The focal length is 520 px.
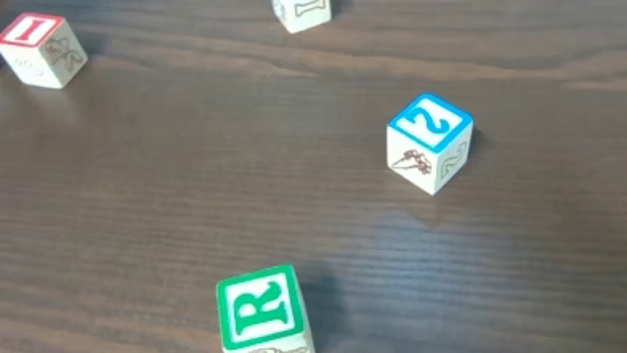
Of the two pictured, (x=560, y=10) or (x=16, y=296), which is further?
(x=560, y=10)

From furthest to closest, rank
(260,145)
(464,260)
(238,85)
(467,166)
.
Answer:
1. (238,85)
2. (260,145)
3. (467,166)
4. (464,260)

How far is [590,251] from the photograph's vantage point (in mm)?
219

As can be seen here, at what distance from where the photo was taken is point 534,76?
0.293 metres

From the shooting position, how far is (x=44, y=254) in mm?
256

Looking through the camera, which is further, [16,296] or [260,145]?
[260,145]

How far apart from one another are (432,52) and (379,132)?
7.4cm

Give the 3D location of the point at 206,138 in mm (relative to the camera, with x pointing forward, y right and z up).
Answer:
(291, -57, 20)

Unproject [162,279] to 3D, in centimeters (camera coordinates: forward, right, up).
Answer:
(23.8, -6.7, -4.7)

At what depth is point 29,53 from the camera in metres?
0.314

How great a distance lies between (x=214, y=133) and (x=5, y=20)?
0.202 m

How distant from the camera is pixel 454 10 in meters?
0.340

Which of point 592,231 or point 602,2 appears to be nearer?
point 592,231

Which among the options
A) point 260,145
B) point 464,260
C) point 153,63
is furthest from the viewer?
point 153,63

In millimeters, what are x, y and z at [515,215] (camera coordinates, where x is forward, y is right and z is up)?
(236, 95, -18)

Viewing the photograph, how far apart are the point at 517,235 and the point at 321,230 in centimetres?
9.0

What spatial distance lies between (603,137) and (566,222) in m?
0.061

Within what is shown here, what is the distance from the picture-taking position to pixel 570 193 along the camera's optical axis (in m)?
0.240

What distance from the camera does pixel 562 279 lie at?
21.2cm

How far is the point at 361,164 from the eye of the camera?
0.267 metres

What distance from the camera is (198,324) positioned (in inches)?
8.74

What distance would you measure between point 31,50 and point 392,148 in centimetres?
21.3

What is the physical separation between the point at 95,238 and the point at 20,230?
4.0 centimetres
